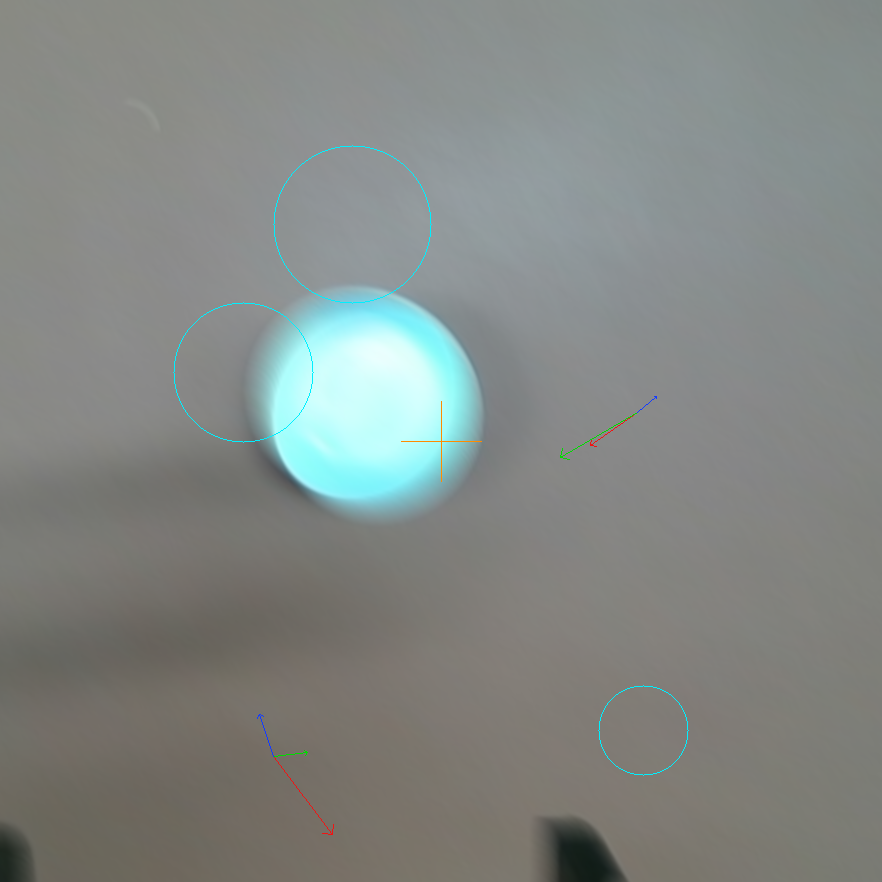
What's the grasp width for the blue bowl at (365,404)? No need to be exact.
That'd be about 12 cm.

